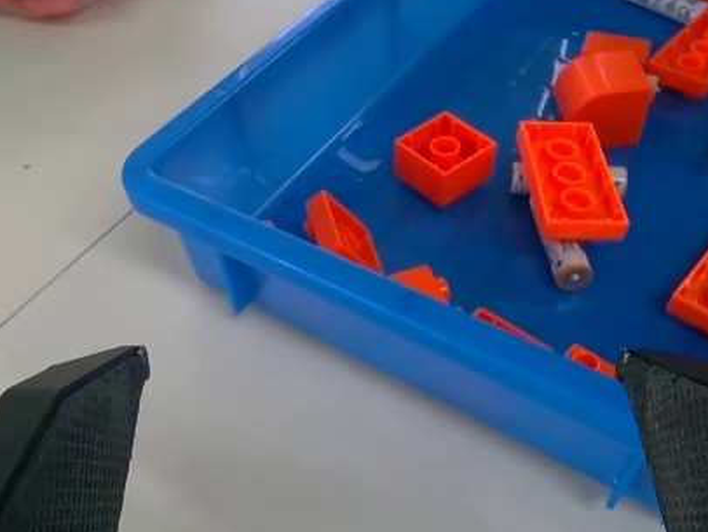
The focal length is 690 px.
1. Estimate the camera's range to point (x=306, y=391).
0.239 metres
2. Estimate the distance from the camera to point (x=124, y=278).
0.275 metres
3. Depth of point (x=429, y=16) from the viewer?
0.365 metres
4. How much distance separates the camera from point (x=661, y=77)?
0.331 metres
